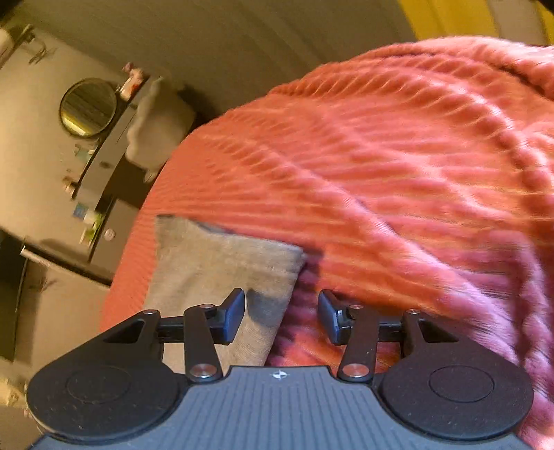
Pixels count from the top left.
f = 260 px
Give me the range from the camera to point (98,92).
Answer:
123.3 cm
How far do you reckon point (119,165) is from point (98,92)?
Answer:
68.3 cm
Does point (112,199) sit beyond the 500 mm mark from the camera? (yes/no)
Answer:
Yes
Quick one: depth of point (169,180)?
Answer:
49.4 cm
